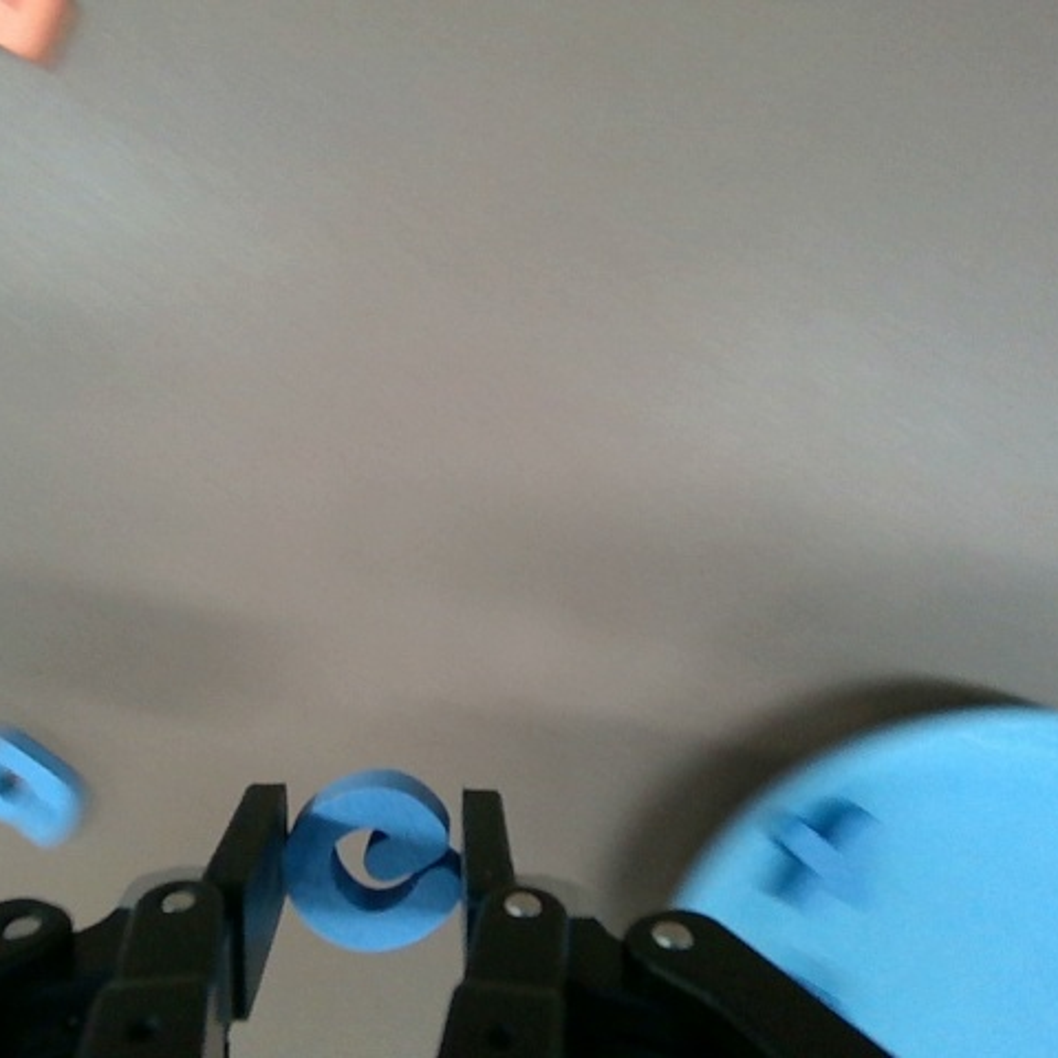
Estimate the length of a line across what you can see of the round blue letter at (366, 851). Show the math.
Physical span ≈ 3.2 cm
Edge pixels: (348, 777), (390, 949)
Span in pixels = √((390 - 348)² + (949 - 777)²) = 177 px
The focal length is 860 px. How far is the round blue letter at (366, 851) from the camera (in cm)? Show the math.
Depth = focal length × physical span / span in pixels = 860 × 3.2 / 177 = 15.5 cm
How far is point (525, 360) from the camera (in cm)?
24.1
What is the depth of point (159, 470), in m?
0.25
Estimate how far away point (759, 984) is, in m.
0.10
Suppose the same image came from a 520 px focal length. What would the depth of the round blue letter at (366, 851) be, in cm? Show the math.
Depth = focal length × physical span / span in pixels = 520 × 3.2 / 177 = 9.4 cm
